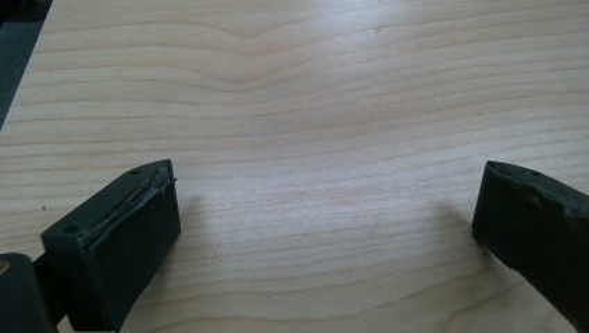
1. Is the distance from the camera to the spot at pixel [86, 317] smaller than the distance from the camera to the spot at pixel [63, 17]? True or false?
True.
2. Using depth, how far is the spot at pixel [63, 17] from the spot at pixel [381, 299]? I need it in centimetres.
About 23.3 centimetres.
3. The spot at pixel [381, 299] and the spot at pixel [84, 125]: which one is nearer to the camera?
The nearer one is the spot at pixel [381, 299].
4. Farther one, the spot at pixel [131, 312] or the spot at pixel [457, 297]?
The more distant is the spot at pixel [457, 297].
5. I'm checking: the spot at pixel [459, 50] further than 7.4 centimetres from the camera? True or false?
True.
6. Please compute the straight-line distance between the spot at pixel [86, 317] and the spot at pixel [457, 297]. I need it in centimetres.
12.1 centimetres
